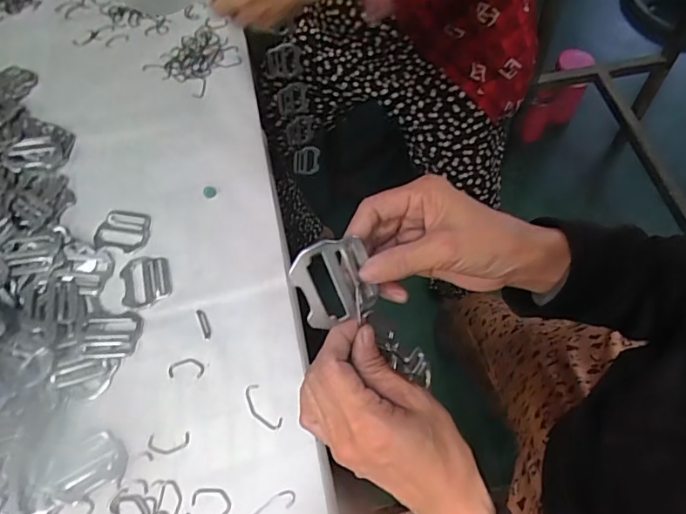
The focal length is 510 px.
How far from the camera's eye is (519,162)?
5.121 ft

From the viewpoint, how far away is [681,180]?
5.291 feet

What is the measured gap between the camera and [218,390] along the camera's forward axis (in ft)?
1.568

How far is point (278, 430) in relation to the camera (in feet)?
1.490

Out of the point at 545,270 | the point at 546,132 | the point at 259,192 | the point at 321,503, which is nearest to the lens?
the point at 545,270

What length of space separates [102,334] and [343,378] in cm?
31.9

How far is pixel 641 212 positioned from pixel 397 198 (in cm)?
168.0

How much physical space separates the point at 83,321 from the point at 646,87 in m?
1.482

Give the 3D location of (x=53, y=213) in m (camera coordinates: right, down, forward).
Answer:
(-0.312, -0.048, 0.579)

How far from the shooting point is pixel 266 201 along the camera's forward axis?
0.557 m

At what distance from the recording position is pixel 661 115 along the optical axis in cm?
149.1

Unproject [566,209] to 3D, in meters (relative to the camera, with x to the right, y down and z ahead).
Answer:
(0.765, -0.163, 1.694)

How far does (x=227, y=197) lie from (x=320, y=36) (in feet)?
1.158

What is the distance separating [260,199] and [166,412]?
232 millimetres

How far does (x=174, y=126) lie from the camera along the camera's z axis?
2.111 feet

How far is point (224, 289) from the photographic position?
0.526 metres

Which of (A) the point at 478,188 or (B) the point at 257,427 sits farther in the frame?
(A) the point at 478,188

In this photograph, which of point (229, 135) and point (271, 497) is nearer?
point (271, 497)

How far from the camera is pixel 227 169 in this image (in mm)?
600

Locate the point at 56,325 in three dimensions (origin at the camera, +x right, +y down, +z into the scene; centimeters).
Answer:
(-26.8, 6.4, 50.2)

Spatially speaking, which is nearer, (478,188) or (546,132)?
(478,188)

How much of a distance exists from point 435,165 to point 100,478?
24.55 inches

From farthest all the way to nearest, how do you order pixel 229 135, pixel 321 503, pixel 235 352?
pixel 229 135 → pixel 235 352 → pixel 321 503
